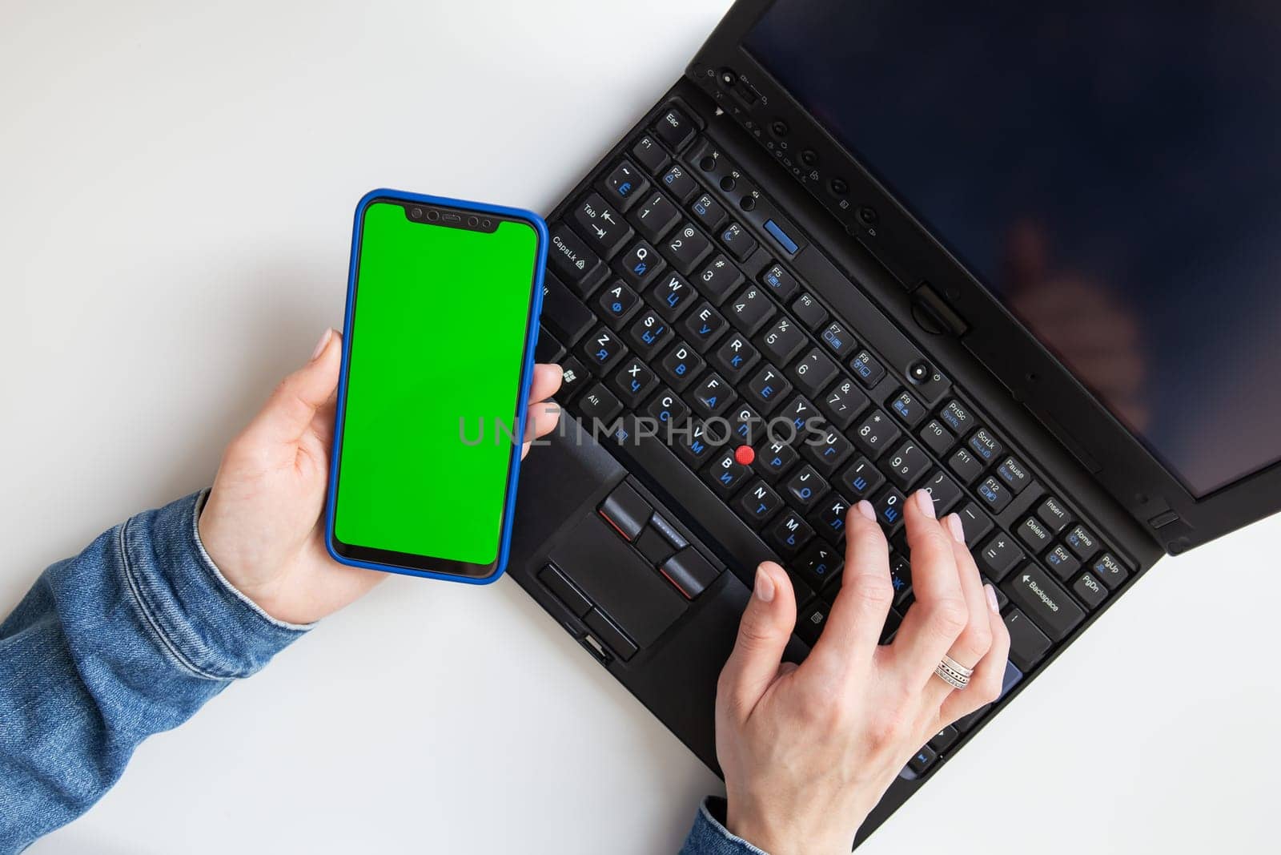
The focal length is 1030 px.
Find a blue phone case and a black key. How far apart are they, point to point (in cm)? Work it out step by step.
Blue phone case: pixel (524, 377), depth ≈ 40.2 cm
Black key: pixel (1043, 602), depth ≈ 41.8 cm
Gap across the image ≈ 22.7 cm
Depth gap = 41.8 - 40.2 = 1.6 cm
Distance = √(gap across the image² + depth gap²) = √(22.7² + 1.6²) = 22.8 cm
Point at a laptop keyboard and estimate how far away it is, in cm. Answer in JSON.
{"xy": [789, 361], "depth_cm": 41.5}
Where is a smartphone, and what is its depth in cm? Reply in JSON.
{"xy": [433, 386], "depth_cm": 40.9}
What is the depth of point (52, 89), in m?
0.450
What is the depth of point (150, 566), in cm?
40.9
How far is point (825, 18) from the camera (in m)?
0.368
